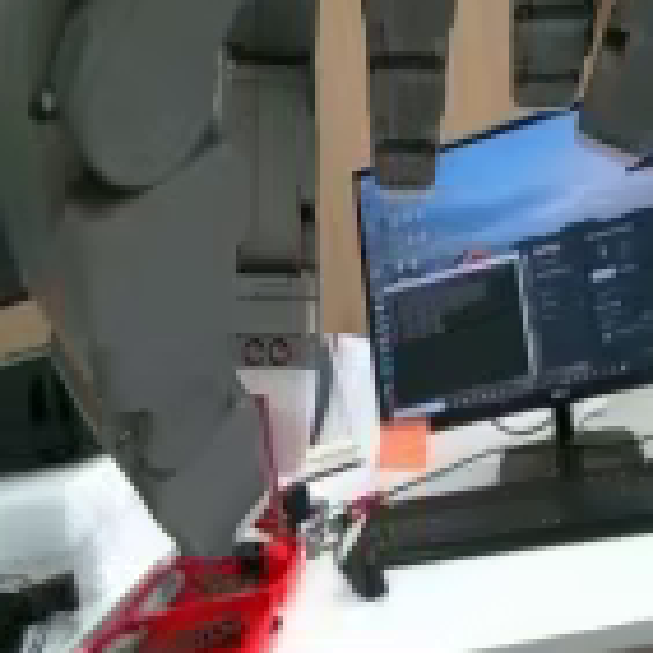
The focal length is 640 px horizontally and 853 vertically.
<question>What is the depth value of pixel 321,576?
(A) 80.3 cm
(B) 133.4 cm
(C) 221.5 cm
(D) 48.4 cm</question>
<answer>(A)</answer>
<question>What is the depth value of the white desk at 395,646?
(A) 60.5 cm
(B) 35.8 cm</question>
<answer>(A)</answer>
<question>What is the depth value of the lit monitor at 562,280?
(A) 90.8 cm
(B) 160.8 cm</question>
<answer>(A)</answer>
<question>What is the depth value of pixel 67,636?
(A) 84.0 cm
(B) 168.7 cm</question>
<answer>(A)</answer>
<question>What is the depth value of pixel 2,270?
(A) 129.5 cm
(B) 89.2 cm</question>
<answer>(A)</answer>
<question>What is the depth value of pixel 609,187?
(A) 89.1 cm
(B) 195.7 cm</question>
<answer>(A)</answer>
